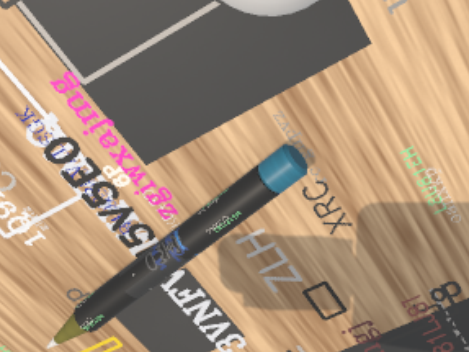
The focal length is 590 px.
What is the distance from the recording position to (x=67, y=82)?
15.8cm

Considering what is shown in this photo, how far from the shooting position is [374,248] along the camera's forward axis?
7.07 inches

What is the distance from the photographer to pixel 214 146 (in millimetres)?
165

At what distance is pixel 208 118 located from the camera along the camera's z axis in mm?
161

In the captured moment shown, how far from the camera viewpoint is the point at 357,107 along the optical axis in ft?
0.51

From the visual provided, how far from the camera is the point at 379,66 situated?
149 mm

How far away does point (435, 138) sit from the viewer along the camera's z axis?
0.16 meters

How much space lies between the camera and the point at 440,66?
0.15 metres

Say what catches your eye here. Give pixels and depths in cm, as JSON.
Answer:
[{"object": "pen", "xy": [187, 241], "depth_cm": 17.1}]
